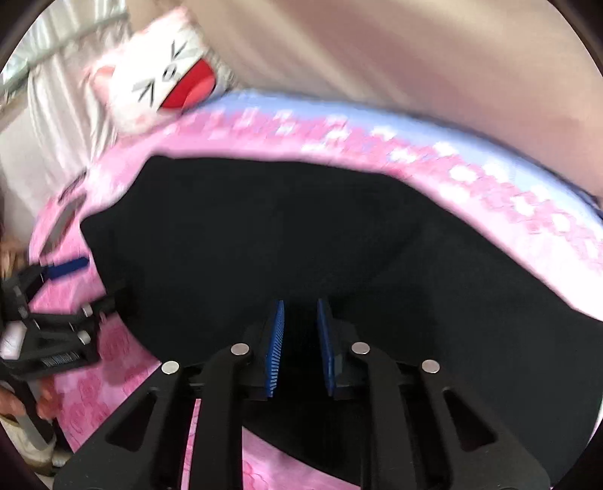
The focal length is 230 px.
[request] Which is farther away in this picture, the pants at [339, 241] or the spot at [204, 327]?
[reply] the pants at [339, 241]
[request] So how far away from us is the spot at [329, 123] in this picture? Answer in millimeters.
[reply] 357 millimeters
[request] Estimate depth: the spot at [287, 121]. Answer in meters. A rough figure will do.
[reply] 0.38 meters
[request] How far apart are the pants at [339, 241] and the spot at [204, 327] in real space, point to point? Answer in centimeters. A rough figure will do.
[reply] 12 centimeters
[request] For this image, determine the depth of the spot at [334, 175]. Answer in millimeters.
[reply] 212 millimeters
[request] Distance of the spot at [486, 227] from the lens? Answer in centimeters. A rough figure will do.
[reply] 20 centimeters
